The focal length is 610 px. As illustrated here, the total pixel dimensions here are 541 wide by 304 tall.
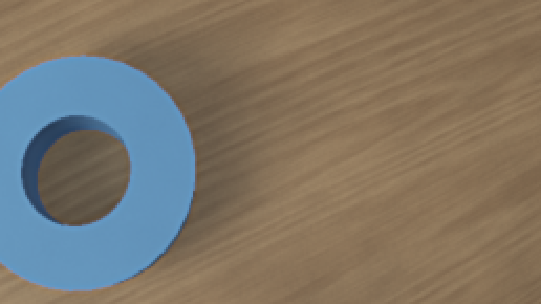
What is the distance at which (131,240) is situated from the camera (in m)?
0.162

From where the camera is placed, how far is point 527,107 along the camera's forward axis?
0.207m

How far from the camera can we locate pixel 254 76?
0.195 metres

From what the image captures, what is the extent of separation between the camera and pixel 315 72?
0.651 feet

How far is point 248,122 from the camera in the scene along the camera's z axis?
0.192 m
